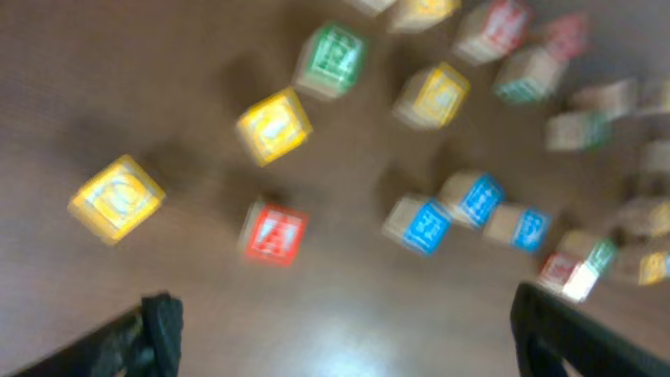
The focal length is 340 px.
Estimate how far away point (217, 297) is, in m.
0.24
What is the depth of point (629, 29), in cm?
34.8
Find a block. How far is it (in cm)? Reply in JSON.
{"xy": [119, 198], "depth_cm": 18.0}
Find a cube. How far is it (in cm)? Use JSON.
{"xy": [426, 106], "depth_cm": 24.0}
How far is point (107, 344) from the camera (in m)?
0.07
